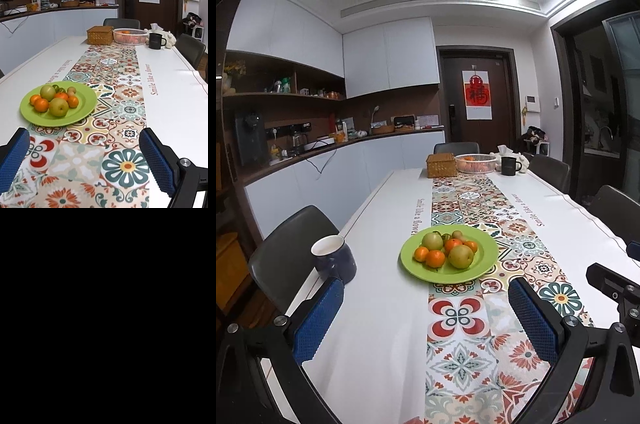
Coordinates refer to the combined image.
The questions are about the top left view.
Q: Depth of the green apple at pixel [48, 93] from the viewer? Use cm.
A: Looks like 44.5 centimeters.
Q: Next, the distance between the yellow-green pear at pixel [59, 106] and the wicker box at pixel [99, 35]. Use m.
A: Roughly 0.735 meters.
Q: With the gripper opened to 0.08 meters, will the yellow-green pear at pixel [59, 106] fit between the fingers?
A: yes
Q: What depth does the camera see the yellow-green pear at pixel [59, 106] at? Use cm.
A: Estimated at 37.8 centimeters.
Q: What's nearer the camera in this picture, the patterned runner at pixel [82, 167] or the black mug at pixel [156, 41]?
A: The patterned runner is nearer the lens.
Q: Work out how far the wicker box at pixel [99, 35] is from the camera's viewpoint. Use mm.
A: Maybe 991 millimeters.
